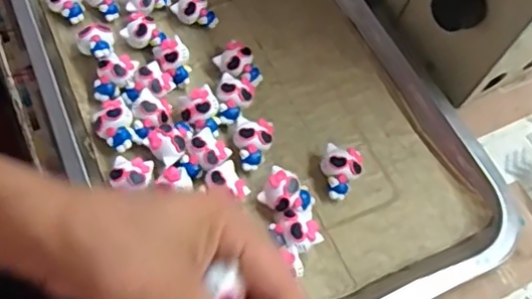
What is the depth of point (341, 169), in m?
0.390
